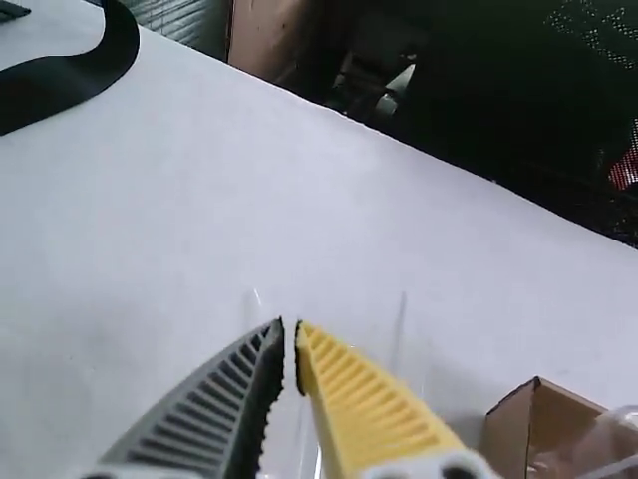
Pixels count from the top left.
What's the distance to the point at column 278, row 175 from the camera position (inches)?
The z-distance from the camera to the point at column 278, row 175 is 15 inches.
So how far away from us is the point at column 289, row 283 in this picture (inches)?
Looking through the camera, the point at column 289, row 283 is about 12 inches away.
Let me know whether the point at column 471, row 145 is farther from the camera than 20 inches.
Yes
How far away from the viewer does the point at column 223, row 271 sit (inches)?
Looking through the camera, the point at column 223, row 271 is about 12 inches away.
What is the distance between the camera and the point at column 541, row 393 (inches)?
The photo places the point at column 541, row 393 at a depth of 9 inches.
